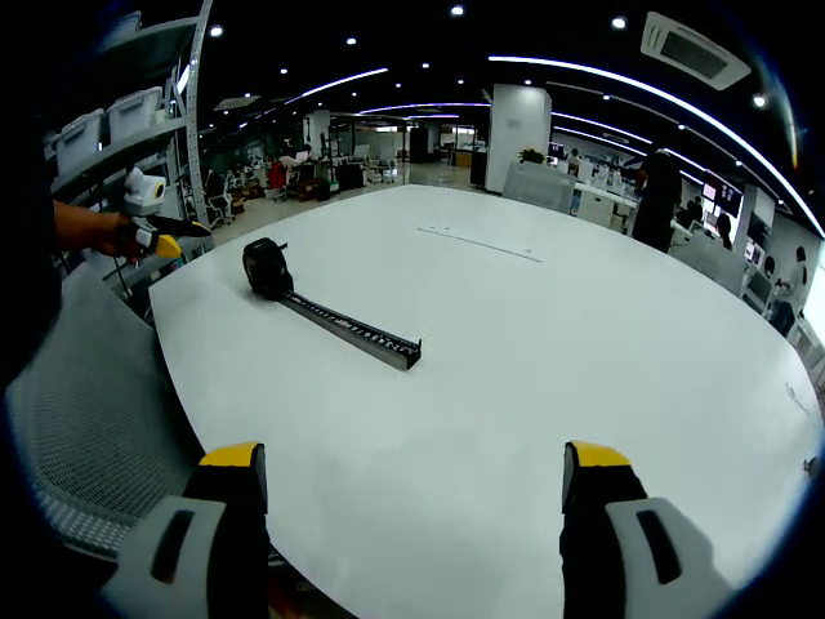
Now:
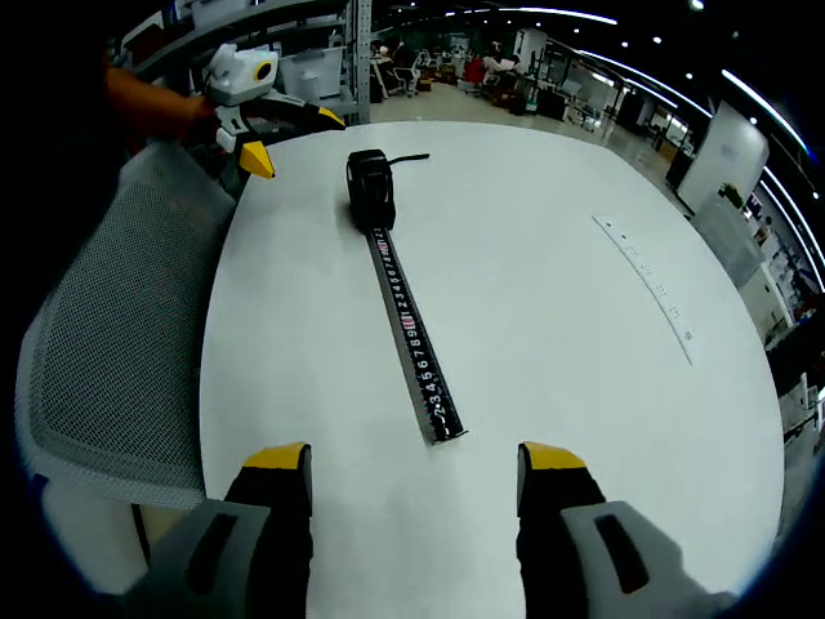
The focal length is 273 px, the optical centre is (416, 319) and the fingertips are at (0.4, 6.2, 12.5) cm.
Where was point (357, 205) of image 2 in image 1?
[264, 281]
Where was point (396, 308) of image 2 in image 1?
[335, 325]
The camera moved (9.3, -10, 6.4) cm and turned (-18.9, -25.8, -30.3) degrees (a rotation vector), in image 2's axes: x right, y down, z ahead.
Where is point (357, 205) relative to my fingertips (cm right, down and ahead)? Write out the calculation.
Match in image 1: (264, 281)
Lens distortion: too large to triangulate
Estimated depth ≈ 28.1 cm
Right of the camera ≈ -6.5 cm
Down from the camera ≈ -12.7 cm
From the fingertips = (right, down, depth) - fingertips = (-6.5, -12.7, 28.1) - (0.4, 6.2, 12.5) = (-6.9, -18.9, 15.6) cm
Is that point where the fingertips would close? no
